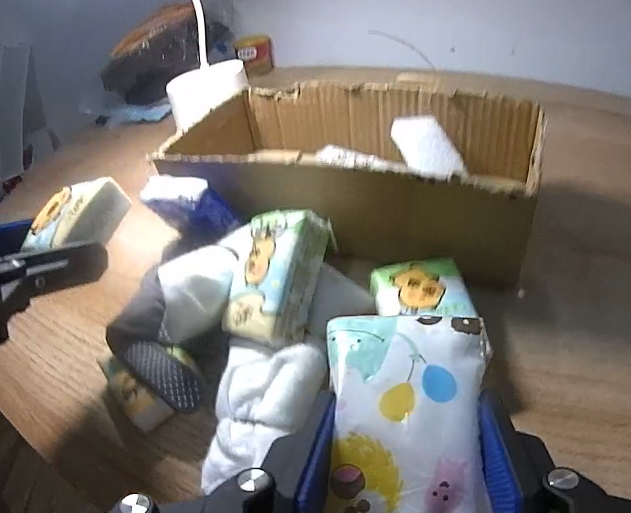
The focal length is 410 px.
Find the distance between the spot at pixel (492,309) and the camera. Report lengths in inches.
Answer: 8.1 in
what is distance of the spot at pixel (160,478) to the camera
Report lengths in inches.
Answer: 7.0 in
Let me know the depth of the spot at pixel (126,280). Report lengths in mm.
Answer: 297 mm
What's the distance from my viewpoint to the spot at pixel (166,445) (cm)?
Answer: 19.1 cm
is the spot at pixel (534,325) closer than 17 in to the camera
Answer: Yes
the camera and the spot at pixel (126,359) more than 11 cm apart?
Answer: Yes
